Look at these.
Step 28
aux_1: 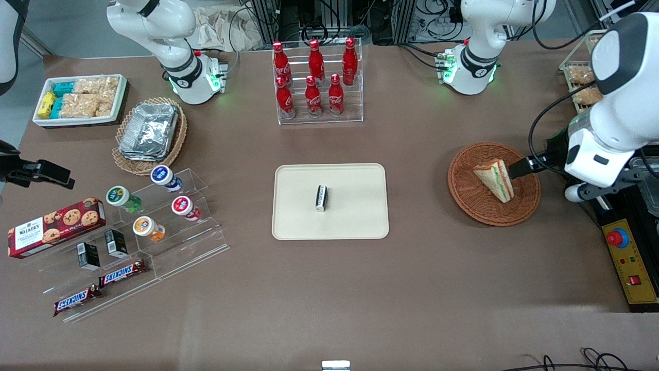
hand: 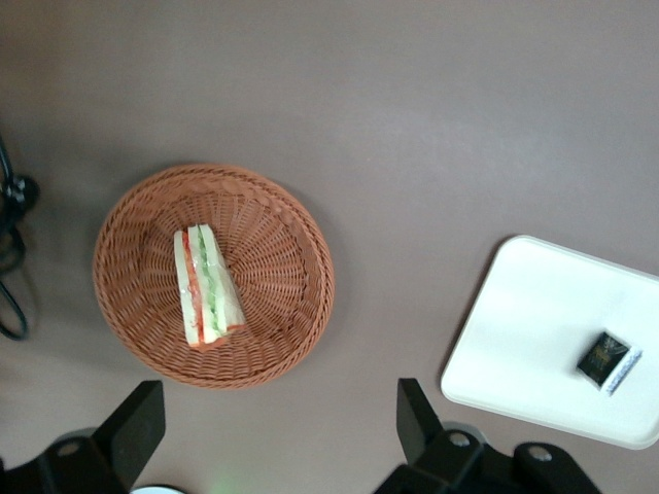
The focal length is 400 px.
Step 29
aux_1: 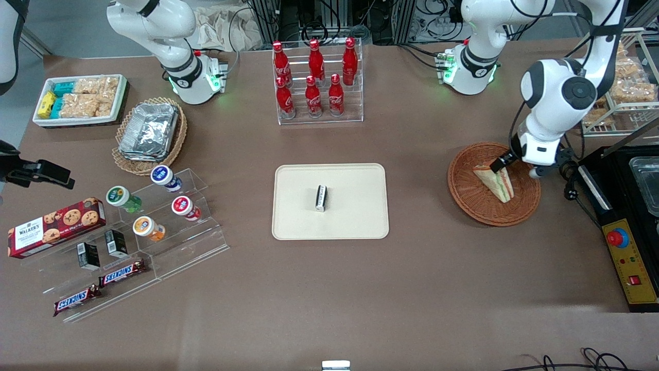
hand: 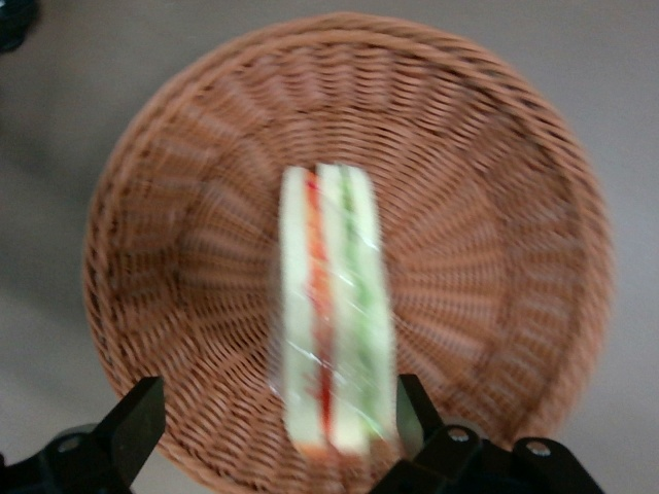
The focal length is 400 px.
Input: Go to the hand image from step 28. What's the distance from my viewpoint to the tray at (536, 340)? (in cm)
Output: 58.5 centimetres.
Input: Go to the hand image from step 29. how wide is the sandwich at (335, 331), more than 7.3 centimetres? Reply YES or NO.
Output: NO.
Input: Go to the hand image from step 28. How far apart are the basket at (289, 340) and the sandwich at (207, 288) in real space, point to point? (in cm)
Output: 14.0 centimetres.
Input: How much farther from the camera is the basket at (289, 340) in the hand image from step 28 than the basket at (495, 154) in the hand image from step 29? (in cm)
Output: 30.2 centimetres.
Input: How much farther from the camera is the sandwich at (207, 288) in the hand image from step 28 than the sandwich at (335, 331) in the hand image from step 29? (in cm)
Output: 27.5 centimetres.
